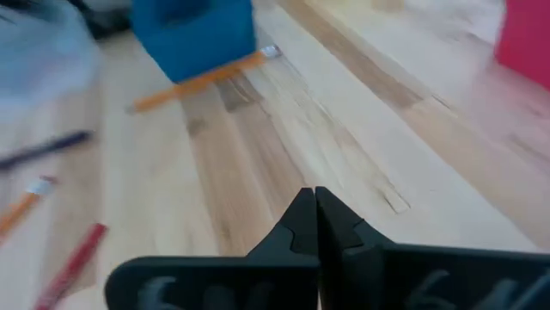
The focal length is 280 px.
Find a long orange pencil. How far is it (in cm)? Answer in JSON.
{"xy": [202, 79], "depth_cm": 32.0}
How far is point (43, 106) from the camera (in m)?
0.354
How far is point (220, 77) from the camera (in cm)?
32.3
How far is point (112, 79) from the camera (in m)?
0.366
